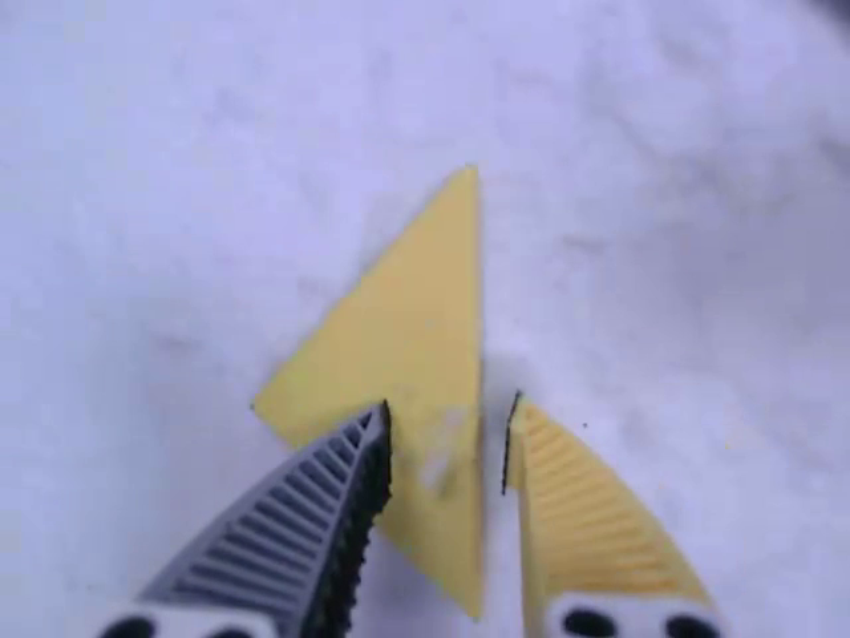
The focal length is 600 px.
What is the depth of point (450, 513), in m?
0.128
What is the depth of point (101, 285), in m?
0.134
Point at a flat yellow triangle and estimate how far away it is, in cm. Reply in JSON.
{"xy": [413, 346], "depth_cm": 12.2}
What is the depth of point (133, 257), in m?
0.130
